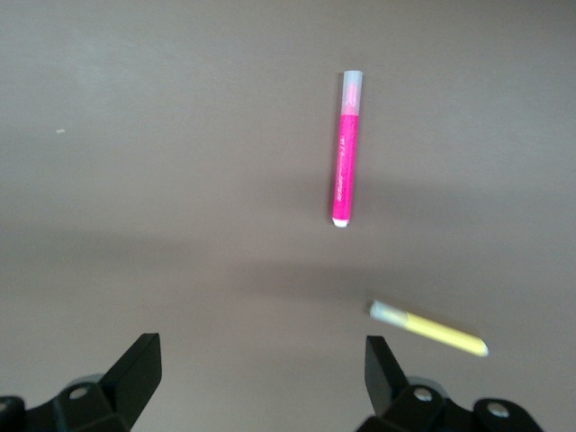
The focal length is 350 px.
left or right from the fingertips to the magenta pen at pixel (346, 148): Right
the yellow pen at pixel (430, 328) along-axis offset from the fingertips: 17.3 cm
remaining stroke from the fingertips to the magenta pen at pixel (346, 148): 14.7 cm
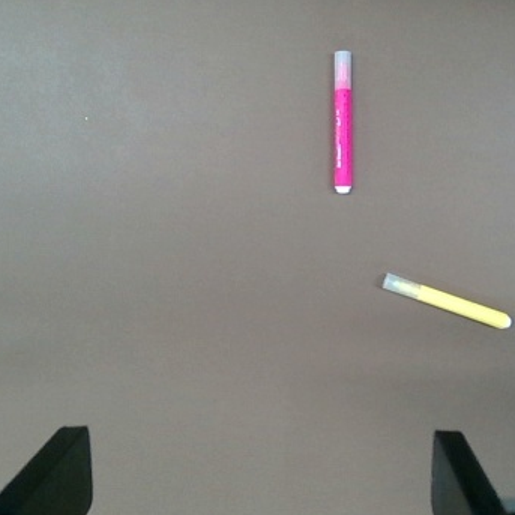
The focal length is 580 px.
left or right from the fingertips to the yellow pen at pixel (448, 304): Right
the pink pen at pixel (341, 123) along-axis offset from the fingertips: 40.3 cm
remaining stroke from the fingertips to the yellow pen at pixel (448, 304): 39.6 cm
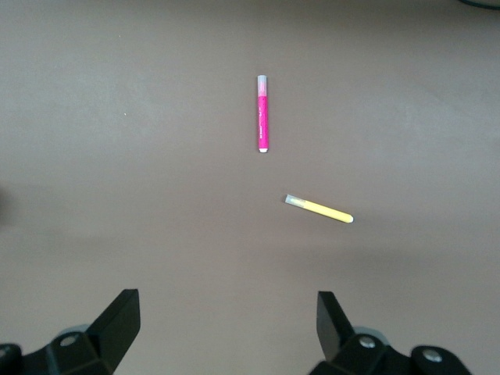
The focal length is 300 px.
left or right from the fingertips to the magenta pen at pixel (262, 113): Right
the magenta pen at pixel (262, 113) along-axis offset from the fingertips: 38.8 cm
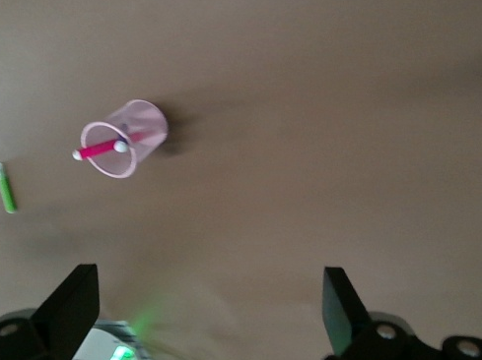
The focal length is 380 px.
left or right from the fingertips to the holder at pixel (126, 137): Left
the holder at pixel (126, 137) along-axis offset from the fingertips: 36.7 cm
